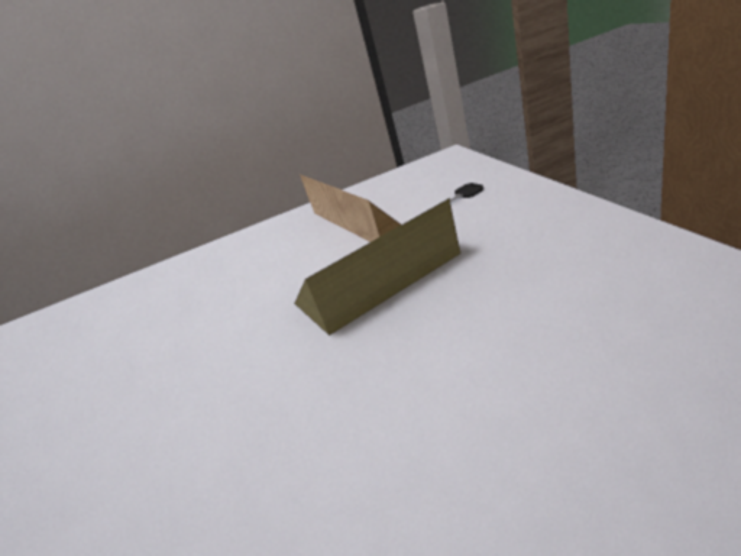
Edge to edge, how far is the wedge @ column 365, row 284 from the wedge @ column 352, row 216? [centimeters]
0.4cm.
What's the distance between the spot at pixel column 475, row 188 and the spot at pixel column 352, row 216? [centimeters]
11.8cm.
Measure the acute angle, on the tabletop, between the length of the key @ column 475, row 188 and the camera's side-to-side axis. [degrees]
35°.
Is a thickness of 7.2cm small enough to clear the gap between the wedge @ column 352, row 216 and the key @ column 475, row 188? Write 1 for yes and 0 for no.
0
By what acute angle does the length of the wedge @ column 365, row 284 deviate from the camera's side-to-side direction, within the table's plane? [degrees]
33°.
